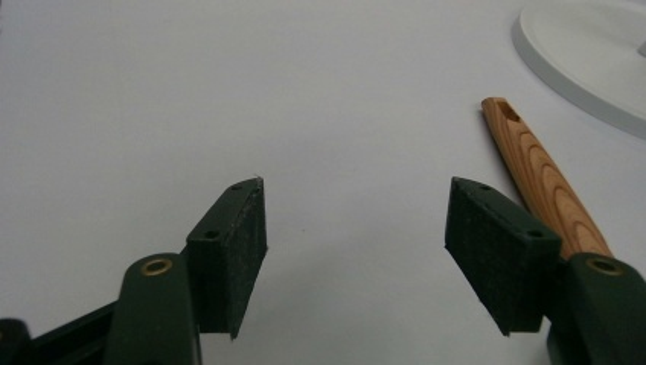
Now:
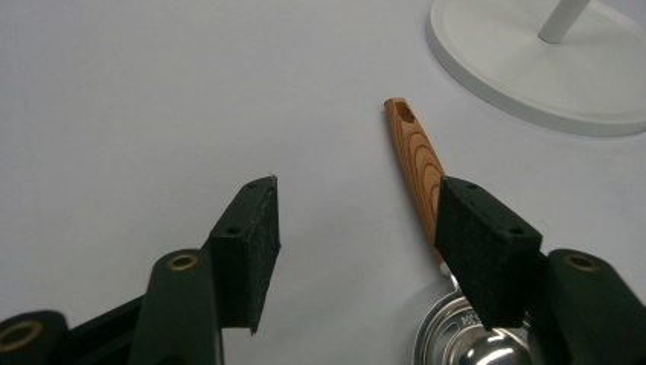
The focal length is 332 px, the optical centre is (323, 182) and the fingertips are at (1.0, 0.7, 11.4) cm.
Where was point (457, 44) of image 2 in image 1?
[551, 53]
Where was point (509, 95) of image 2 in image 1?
[617, 105]
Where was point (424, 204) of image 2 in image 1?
[545, 206]
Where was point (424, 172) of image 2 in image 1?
[542, 173]
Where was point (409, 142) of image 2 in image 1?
[519, 141]
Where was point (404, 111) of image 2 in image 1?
[508, 110]
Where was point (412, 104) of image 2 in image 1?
[513, 104]
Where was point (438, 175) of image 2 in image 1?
[558, 177]
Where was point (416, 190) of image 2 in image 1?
[533, 190]
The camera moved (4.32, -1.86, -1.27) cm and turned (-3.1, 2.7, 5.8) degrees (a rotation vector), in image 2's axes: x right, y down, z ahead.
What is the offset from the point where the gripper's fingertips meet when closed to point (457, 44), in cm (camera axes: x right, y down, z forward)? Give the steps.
Same point in image 1: (551, 53)
Lens distortion: small
Corrected for the turn = (551, 53) rotated by (3.1, -2.7, -5.8) degrees = (519, 14)
Disparity in x = 519 - 457 = 62 px
Pixels from centre = 519 - 323 = 196 px
Depth = (focal length * move right - pixels from centre * move ahead) / disparity = (332 * 4.32 - 196 * (-1.27)) / 62 = (1434.24 - (-248.92)) / 62 = 1683.16 / 62 = 27.1 cm
Right of the camera: about 11.1 cm
Down from the camera: about -11.4 cm
From the fingertips = (right, down, depth) - fingertips = (11.1, -11.4, 27.1) - (1.0, 0.7, 11.4) = (10.1, -12.1, 15.7) cm
Between the fingers? no
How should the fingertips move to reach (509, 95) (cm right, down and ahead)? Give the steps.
Same point in image 1: (617, 105)
Lens distortion: small
Corrected for the turn = (617, 105) rotated by (3.1, -2.7, -5.8) degrees = (585, 61)
Disparity in x = 585 - 509 = 76 px
Pixels from centre = 585 - 323 = 262 px
Depth = (focal length * move right - pixels from centre * move ahead) / disparity = (332 * 4.32 - 262 * (-1.27)) / 76 = (1434.24 - (-332.74)) / 76 = 1766.98 / 76 = 23.2 cm
Right of the camera: about 13.2 cm
Down from the camera: about -6.2 cm
From the fingertips = (right, down, depth) - fingertips = (13.2, -6.2, 23.2) - (1.0, 0.7, 11.4) = (12.2, -6.9, 11.8) cm
Between the fingers? no
